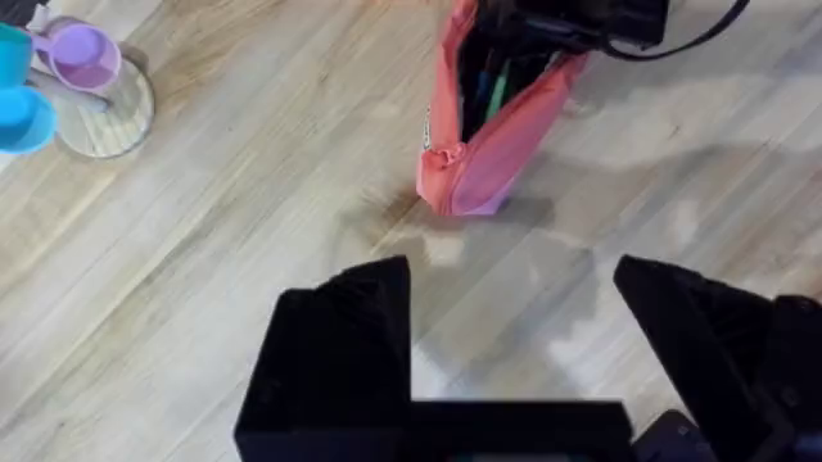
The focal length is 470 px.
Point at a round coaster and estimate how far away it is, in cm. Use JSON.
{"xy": [104, 135], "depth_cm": 45.1}
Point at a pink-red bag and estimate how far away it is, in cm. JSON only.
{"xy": [469, 171], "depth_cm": 34.9}
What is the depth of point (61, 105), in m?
0.454
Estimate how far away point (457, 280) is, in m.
0.432
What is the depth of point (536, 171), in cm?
42.8
